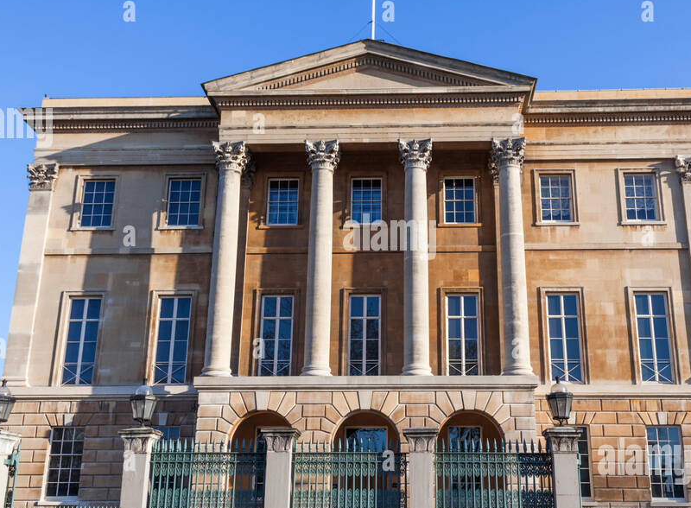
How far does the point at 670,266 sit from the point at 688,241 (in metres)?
1.17

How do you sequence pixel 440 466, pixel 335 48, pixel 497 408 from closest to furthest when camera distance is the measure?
pixel 440 466, pixel 497 408, pixel 335 48

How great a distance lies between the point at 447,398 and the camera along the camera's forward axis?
25.0 meters

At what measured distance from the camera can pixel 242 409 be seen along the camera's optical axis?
25.7 meters

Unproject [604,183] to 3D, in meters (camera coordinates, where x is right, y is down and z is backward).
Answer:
(10.08, -2.75, -29.26)

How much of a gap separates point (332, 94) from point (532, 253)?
9.65 m

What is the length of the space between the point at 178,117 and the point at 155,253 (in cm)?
566

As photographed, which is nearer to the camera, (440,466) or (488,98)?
(440,466)

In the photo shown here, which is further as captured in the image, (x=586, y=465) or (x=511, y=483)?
(x=586, y=465)

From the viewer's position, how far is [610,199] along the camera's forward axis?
29032 mm

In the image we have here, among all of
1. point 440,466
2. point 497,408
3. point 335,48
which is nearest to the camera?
point 440,466

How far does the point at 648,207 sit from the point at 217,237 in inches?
649

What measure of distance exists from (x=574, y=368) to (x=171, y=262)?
1573cm

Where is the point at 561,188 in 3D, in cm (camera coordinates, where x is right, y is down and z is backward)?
(847, -257, -2959)

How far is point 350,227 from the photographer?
29.4 metres

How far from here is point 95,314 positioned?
2983 cm

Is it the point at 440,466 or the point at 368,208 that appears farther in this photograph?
the point at 368,208

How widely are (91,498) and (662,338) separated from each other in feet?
69.2

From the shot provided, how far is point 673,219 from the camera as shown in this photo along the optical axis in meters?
28.4

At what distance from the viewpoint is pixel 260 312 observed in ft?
94.6

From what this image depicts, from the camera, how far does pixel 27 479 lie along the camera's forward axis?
2761 cm

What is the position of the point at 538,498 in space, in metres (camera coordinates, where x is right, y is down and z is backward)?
(4.18, 5.30, -16.13)

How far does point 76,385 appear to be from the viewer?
28678 mm
